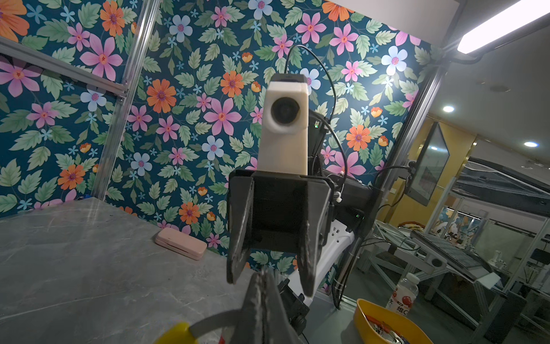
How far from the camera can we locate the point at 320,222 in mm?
148

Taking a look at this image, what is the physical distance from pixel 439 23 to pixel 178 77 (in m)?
1.03

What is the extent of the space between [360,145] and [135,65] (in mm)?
882

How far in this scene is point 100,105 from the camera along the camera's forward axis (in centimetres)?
67.1

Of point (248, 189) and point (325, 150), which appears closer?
point (248, 189)

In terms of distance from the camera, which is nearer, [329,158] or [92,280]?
[92,280]

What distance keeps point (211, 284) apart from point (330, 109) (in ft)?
2.22

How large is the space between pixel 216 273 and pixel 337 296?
0.47m

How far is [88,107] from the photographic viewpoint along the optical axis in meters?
0.64

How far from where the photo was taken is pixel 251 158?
0.75 metres

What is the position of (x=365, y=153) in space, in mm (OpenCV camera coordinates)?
(377, -72, 715)

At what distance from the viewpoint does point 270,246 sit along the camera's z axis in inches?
6.93

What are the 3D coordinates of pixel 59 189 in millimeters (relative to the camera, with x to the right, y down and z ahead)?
(-684, 49, 641)

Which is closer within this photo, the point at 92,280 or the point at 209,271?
the point at 92,280

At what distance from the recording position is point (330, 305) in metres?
0.71

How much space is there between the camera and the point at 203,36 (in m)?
0.70

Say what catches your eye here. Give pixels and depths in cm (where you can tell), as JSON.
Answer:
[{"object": "pink case", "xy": [182, 244], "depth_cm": 64.7}, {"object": "yellow sleeve", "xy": [175, 333]}]

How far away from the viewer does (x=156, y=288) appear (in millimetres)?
492
